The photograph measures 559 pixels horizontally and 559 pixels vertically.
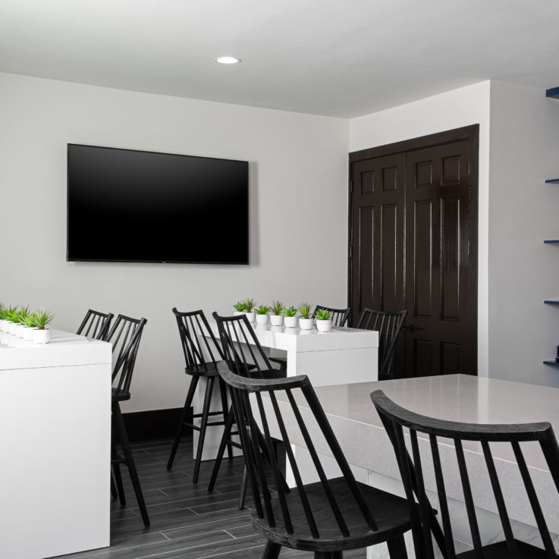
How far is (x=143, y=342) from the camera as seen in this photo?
17.0 ft

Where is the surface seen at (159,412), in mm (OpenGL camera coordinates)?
(-910, -1008, -5242)

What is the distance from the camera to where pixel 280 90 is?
5.11m

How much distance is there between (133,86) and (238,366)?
2397mm

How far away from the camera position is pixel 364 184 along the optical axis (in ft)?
19.5

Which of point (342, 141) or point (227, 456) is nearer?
point (227, 456)

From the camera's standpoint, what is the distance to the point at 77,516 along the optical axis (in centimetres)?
294

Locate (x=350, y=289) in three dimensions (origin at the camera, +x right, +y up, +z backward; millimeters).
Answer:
(624, -87, -6109)

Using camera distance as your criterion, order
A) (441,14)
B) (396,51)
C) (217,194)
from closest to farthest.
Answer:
(441,14)
(396,51)
(217,194)

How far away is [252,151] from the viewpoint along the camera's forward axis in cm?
565

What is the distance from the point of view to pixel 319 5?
3434 mm

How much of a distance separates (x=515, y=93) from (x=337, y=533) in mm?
4045

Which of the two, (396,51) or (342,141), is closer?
(396,51)

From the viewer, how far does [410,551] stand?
2057 millimetres

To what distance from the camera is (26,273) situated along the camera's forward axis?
477cm

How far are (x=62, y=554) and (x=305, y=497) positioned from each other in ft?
5.88

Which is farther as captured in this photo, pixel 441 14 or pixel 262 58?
pixel 262 58

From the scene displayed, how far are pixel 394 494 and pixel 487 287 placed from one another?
3.15m

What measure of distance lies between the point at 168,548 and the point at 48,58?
3.05 metres

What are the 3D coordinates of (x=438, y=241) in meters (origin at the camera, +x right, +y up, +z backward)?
(1.20, 0.29, -5.21)

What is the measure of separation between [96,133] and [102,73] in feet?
1.66

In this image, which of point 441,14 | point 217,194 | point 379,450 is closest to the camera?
point 379,450

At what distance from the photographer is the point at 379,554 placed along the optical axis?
2.19 meters
